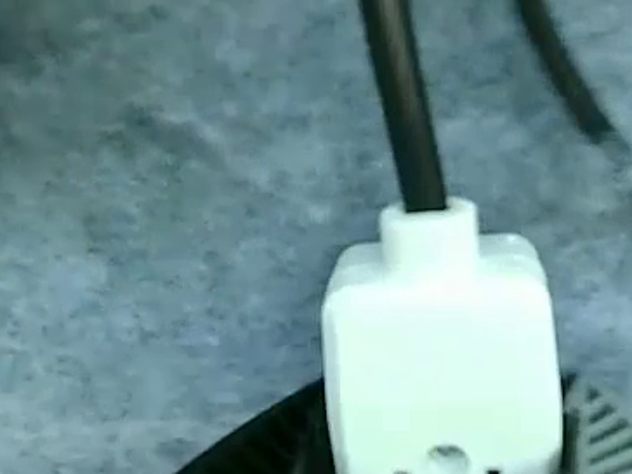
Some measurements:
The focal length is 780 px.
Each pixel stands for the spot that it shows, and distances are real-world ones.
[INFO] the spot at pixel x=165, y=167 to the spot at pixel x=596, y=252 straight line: 2.7in
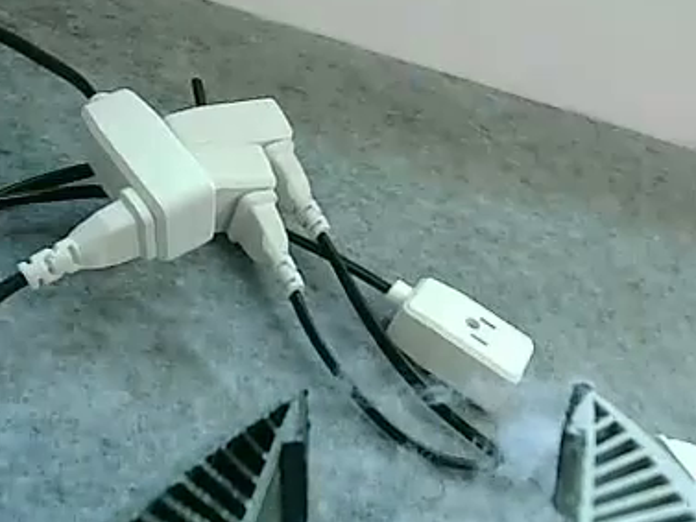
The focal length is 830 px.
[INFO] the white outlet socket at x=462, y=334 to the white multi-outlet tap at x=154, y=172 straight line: 4.6in
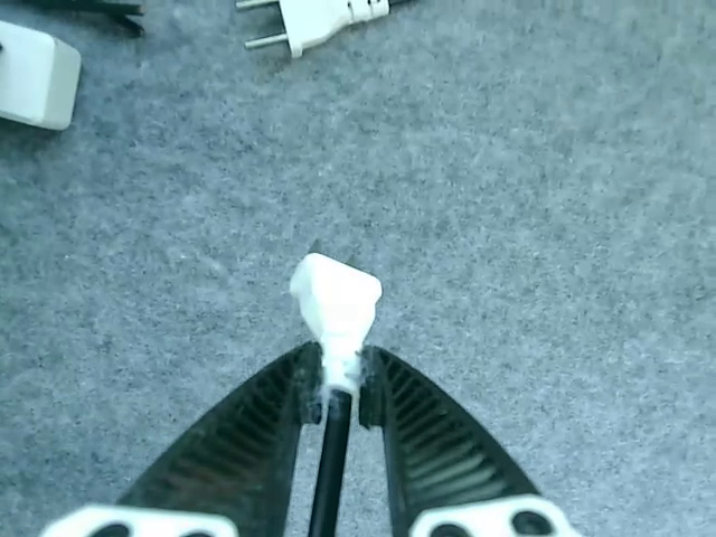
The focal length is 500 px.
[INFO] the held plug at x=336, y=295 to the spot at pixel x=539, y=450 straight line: 5.7in
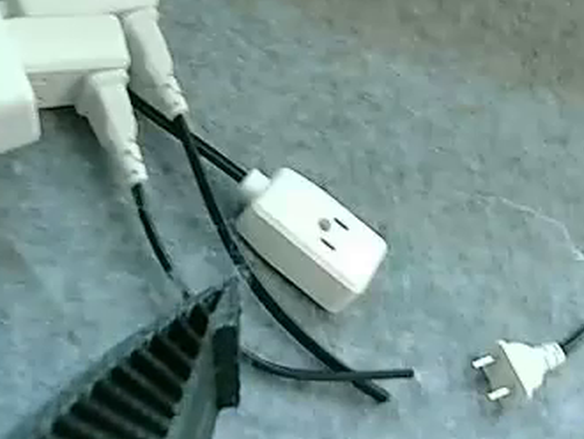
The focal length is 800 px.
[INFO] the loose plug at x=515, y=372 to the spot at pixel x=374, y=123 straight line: 4.7in
